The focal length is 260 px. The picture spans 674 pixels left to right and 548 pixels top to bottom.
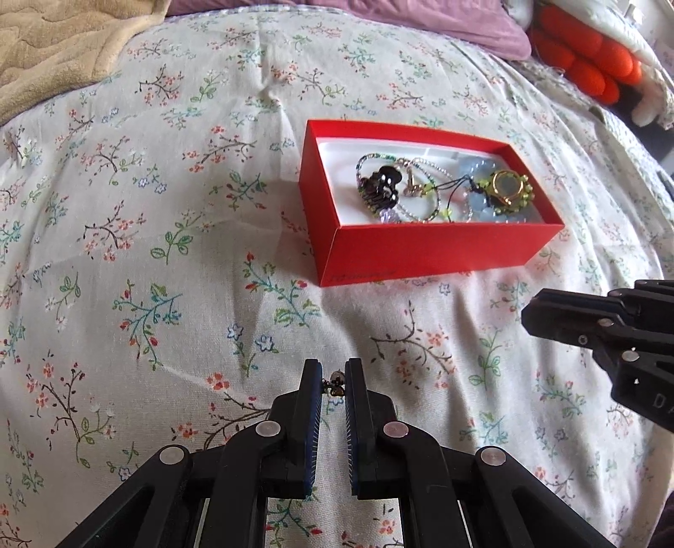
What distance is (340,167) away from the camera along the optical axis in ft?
0.609

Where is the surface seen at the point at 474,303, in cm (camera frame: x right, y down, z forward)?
(9.5, 1.4, 20.0)

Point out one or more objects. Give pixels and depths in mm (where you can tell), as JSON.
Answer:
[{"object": "flowery bedsheet", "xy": [169, 253], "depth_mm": 172}, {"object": "tiny dark earring", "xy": [336, 384]}]

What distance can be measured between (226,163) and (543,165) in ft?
1.193

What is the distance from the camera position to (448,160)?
0.215 meters

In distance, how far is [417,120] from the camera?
0.287 meters

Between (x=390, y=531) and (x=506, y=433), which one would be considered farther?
(x=506, y=433)

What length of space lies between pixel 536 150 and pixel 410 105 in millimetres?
183

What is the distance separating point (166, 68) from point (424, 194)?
0.315 meters

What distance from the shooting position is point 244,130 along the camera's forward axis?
23.3 cm

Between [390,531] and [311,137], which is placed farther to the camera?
[311,137]

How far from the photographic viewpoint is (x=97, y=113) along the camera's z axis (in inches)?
9.03

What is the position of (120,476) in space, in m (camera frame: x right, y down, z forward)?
(-0.113, 0.101, 0.107)

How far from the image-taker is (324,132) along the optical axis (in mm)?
189

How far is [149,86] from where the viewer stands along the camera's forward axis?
0.242 meters

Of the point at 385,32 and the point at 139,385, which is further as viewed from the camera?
the point at 385,32

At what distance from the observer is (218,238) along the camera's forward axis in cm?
18.2

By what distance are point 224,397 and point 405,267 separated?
12.9 centimetres
